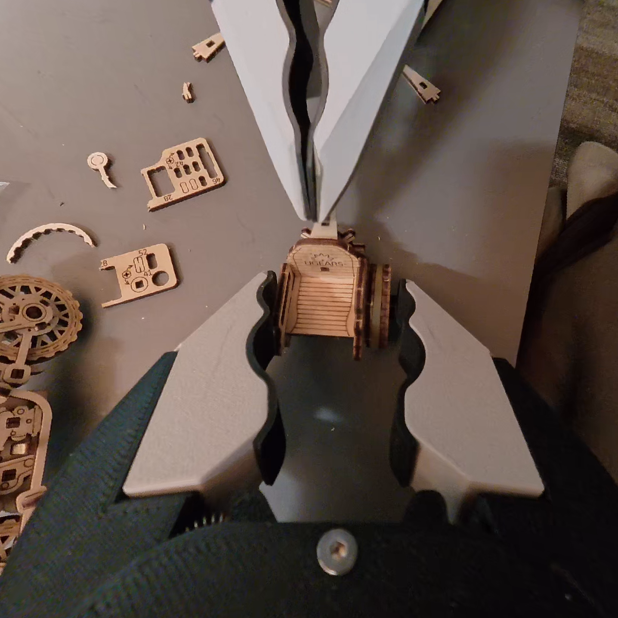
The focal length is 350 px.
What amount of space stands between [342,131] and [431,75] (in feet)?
0.443

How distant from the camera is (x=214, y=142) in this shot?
18.4 centimetres

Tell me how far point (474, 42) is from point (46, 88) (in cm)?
23.5

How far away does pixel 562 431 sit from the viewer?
6.7cm

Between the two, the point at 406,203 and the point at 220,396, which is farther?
the point at 406,203

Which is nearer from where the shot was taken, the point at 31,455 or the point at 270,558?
the point at 270,558

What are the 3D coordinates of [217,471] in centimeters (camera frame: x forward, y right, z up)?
(6.6, -1.6, -3.0)

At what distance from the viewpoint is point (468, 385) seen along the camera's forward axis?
0.261ft

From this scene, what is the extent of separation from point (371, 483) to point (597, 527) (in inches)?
3.73

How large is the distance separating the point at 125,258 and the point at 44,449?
8.0 cm

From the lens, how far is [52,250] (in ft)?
0.558

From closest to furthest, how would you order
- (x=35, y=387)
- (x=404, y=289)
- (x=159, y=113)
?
(x=404, y=289)
(x=35, y=387)
(x=159, y=113)

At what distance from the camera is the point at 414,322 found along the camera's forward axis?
0.103 meters

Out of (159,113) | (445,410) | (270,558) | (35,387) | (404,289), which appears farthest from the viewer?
(159,113)

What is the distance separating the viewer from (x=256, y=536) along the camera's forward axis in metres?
0.052

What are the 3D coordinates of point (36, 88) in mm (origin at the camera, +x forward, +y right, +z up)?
(196, -137, 112)

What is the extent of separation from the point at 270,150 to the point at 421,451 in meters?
0.100

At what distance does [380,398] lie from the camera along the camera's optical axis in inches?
5.75

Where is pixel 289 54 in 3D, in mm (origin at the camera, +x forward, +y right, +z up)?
(100, -4, 71)

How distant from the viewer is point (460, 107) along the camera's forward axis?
0.186 m

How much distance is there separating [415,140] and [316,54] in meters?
0.069

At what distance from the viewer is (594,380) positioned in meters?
0.129

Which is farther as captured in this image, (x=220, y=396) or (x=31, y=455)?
(x=31, y=455)
